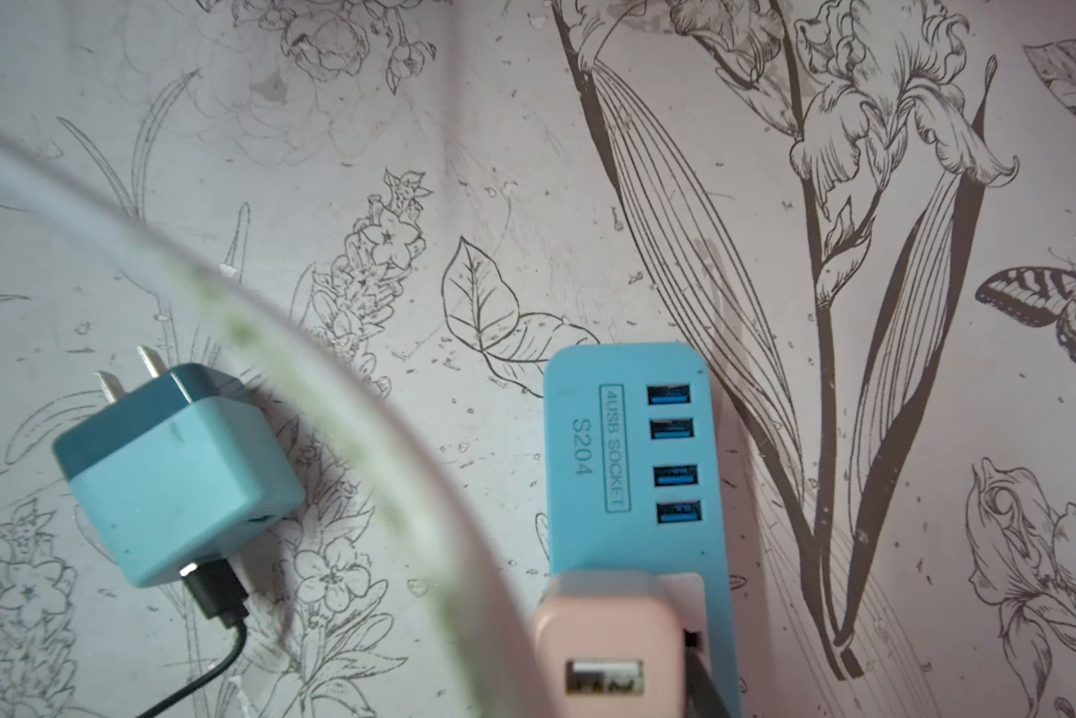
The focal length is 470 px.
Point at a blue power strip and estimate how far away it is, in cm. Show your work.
Pixel: (631, 449)
Endpoints: (550, 545), (723, 529)
Size in the image = √((723 - 550)² + (545 - 529)²) = 174 px
Actual size ≈ 4.8 cm
Depth = focal length × actual size / size in the image = 470 × 4.8 / 174 = 13.0 cm
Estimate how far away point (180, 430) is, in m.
0.129
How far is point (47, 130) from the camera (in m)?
0.168
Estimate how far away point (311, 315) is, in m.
0.164
